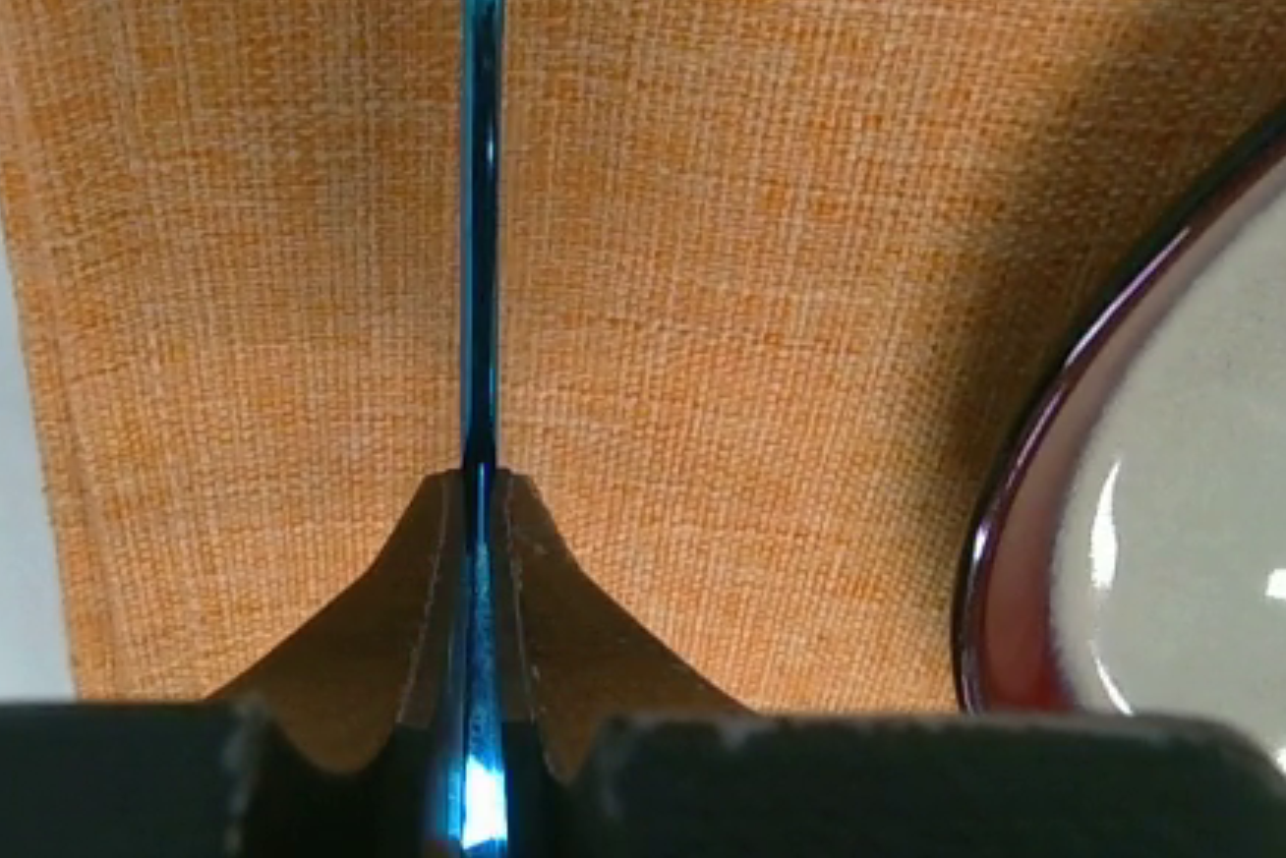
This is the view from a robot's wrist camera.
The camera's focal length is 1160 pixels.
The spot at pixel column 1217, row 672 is 0.0cm above the table.
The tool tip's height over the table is 2.0cm.
